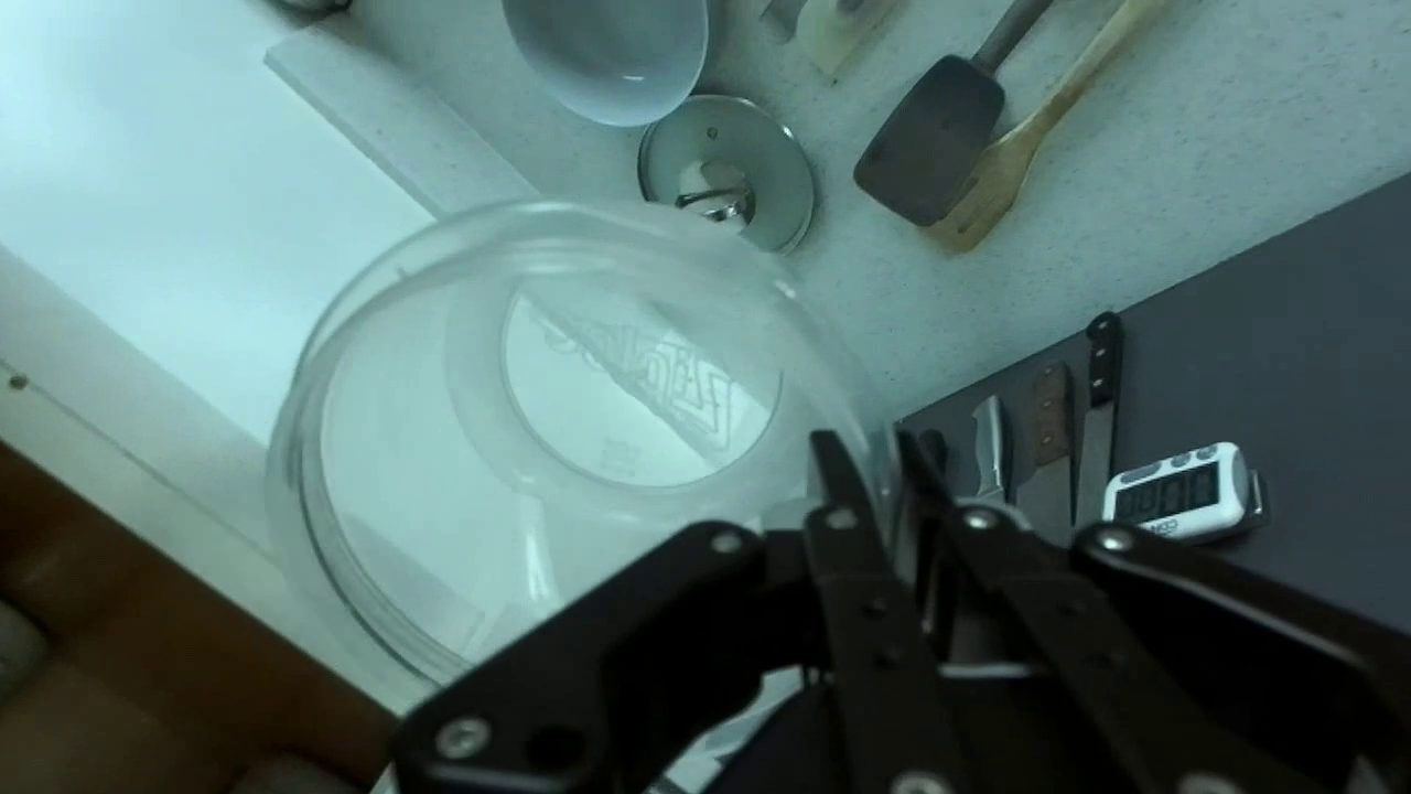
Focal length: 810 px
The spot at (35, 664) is 561 millimeters above the work surface.
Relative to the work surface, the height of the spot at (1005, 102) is 0 millimeters.
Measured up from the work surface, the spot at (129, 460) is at 528 millimeters.
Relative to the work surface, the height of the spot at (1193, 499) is 264 millimeters.
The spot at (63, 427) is 531 millimeters above the work surface.
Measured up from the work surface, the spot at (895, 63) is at 0 millimeters.
